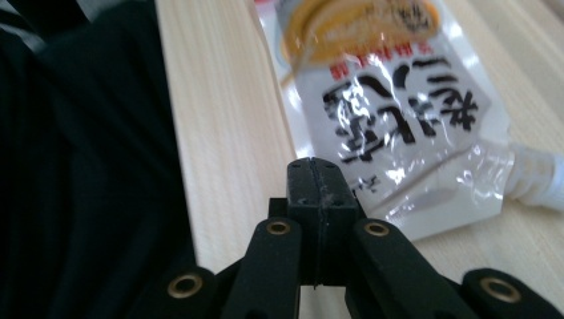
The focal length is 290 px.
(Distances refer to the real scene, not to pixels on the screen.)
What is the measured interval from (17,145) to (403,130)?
0.23 m

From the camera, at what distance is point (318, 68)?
128mm

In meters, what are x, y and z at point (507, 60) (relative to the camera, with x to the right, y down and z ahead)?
(0.107, -0.047, 0.135)

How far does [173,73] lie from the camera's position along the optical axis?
0.529 ft

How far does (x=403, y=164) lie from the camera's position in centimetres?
10.6

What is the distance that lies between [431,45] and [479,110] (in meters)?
0.04

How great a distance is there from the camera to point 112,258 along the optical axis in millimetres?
187

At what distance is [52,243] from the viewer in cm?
18.2

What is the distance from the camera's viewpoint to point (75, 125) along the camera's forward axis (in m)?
0.20

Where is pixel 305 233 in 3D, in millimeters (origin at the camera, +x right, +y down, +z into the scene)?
(7, 20, 78)

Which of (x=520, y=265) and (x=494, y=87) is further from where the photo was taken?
(x=494, y=87)

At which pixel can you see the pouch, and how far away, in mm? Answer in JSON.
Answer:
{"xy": [389, 113], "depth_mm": 111}

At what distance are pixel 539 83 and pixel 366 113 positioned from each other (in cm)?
8.5

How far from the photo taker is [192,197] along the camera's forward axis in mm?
130

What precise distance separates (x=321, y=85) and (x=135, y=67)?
0.559 ft

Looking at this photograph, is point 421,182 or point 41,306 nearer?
point 421,182

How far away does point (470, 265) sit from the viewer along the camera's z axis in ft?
0.34

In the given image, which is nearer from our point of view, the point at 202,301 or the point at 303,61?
the point at 202,301
